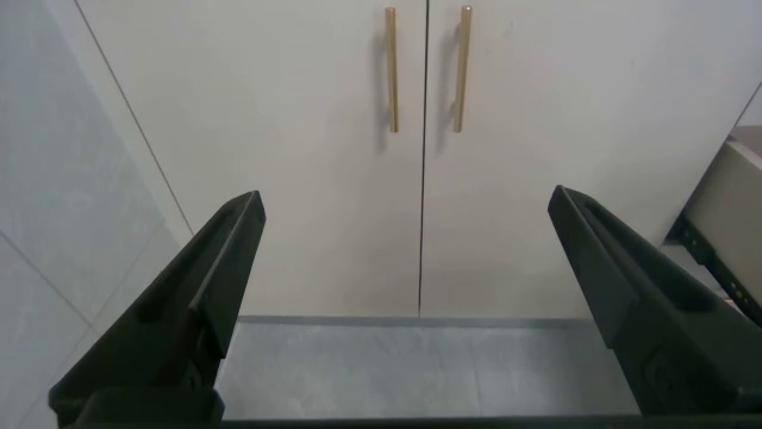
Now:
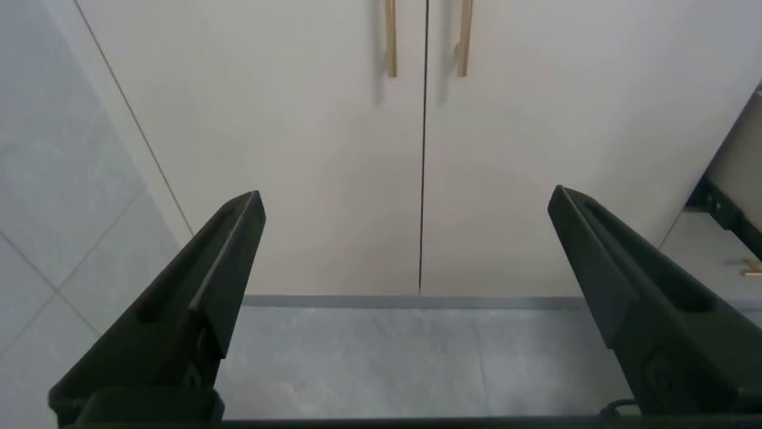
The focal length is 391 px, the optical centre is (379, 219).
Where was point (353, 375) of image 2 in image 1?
[355, 392]
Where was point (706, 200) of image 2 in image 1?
[684, 236]
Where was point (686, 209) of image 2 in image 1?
[666, 241]
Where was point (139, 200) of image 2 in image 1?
[158, 233]
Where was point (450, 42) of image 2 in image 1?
[447, 100]
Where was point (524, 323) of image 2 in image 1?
[518, 341]
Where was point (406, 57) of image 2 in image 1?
[407, 113]
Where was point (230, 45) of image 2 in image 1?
[246, 101]
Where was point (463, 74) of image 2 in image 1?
[459, 129]
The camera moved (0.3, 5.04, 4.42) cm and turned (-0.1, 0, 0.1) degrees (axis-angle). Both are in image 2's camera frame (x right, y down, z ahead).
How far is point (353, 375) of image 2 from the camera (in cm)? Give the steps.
In image 1: (355, 392)
Lens distortion: small
With the camera's turn undone = (355, 392) rotated by (0.1, 0, -0.1) degrees = (355, 391)
Disparity in y = 391 - 375 = 16 px
Pixels from centre = 391 - 219 = 172 px
Depth = (focal length × move down - pixels from centre × move ahead) / disparity = (391 × 5.04 - 172 × 4.42) / 16 = (1970.64 - 760.24) / 16 = 1210.4 / 16 = 75.7 cm
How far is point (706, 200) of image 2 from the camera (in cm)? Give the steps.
In image 1: (684, 236)
Lens distortion: small
With the camera's turn undone = (684, 236) rotated by (0.1, 0, -0.1) degrees = (684, 235)
Disparity in y = 235 - 200 = 35 px
Pixels from centre = 235 - 219 = 16 px
Depth = (focal length × move down - pixels from centre × move ahead) / disparity = (391 × 5.04 - 16 × 4.42) / 35 = (1970.64 - 70.72) / 35 = 1899.92 / 35 = 54.3 cm
